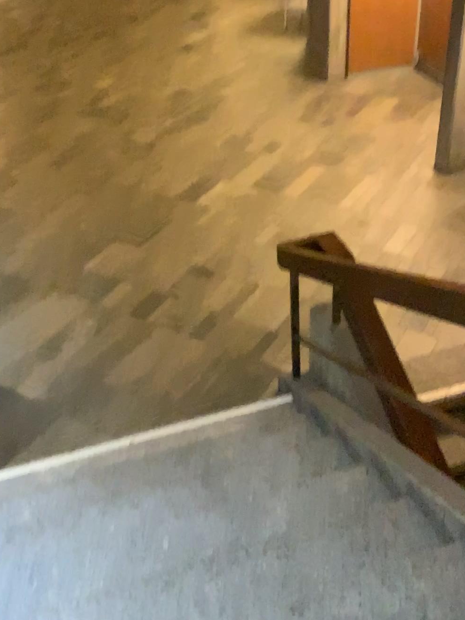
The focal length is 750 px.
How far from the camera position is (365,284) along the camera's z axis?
2.73m

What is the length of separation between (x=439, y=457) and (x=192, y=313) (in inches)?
82.8

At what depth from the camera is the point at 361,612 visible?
222 centimetres

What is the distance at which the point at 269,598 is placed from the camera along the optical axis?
7.78ft

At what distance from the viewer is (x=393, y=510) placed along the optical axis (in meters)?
2.78

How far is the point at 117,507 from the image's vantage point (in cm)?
321

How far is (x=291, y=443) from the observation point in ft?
11.7

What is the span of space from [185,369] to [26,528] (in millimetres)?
1605

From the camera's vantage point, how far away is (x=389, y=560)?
96.9 inches

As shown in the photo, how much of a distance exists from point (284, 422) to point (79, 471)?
104cm

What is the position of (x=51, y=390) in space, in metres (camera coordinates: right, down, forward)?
(-1.08, 0.48, 4.47)

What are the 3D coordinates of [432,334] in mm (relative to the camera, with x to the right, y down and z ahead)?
(1268, 154, 4795)

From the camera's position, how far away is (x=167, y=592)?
8.21ft

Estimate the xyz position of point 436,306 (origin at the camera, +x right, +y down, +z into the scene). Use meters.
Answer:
(0.64, -0.01, 2.38)

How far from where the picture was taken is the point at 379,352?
128 inches
